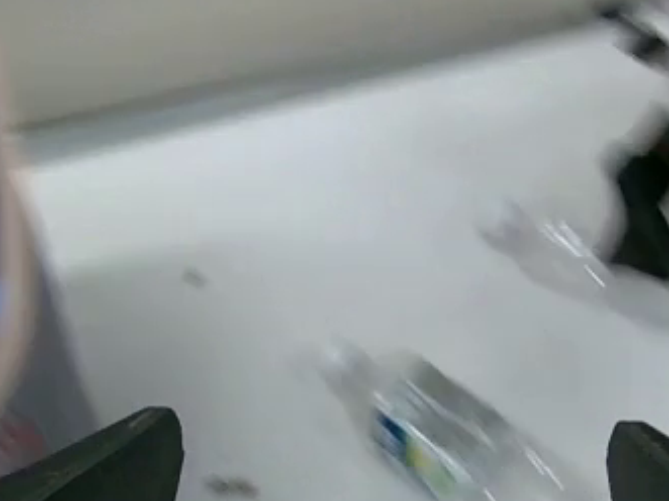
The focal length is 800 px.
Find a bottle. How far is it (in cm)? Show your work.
Position in the image: (425, 423)
Endpoints: (418, 485), (485, 404)
Apparent span = √((485 − 418)² + (485 − 404)²) = 105 px
True span ≈ 6.6 cm
Depth = focal length × true span / apparent span = 800 × 6.6 / 105 = 50.3 cm
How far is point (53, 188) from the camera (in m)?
0.607
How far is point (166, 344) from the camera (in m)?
0.559
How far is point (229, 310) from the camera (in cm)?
58.0
